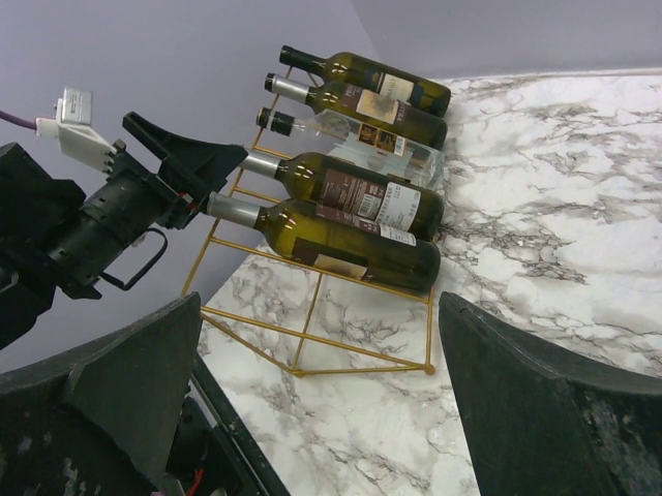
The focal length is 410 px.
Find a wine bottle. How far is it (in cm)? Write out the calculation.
Position in the image: (385, 113)
Opposite edges: (266, 79), (446, 132)
Apparent span = √((446 − 266)² + (132 − 79)²) = 188 px
Physical span ≈ 28.9 cm
Distance = focal length × physical span ÷ apparent span = 410 × 28.9 ÷ 188 = 63.0 cm
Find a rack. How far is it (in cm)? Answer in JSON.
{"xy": [403, 366], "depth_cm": 47.8}
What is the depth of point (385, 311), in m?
0.540
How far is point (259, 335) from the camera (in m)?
0.649
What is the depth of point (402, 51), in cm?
84.2
